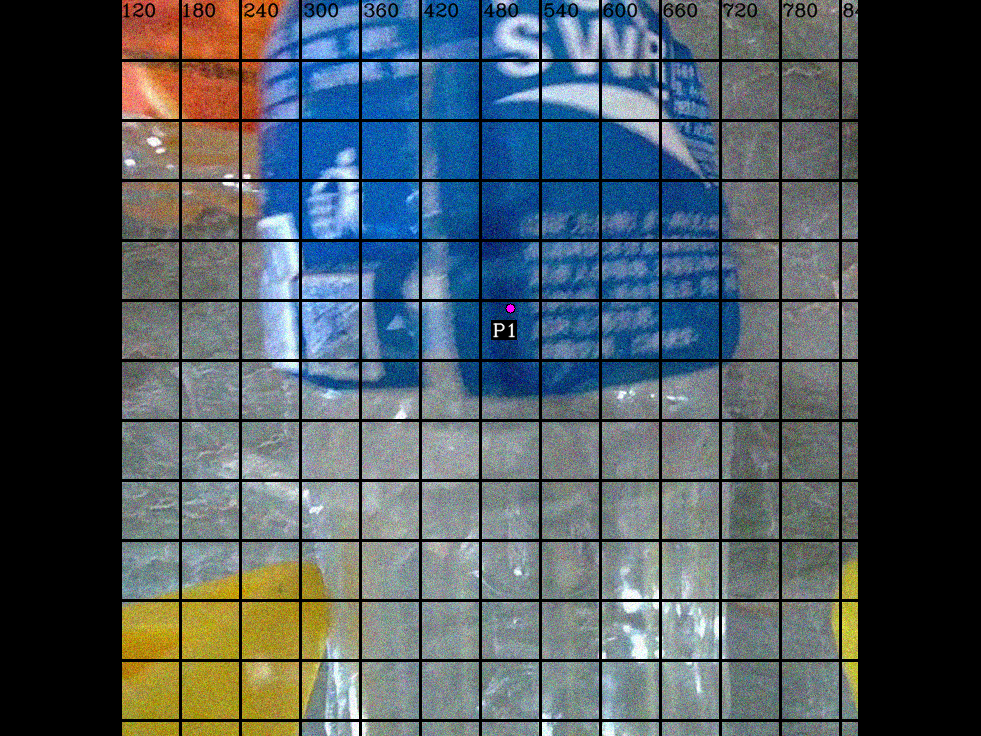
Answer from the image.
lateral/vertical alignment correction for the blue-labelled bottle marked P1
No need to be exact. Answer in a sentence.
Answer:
Move 1 cm left and 5 cm up.
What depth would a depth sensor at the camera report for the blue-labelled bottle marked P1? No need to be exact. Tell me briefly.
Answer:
Maybe 6 cm.
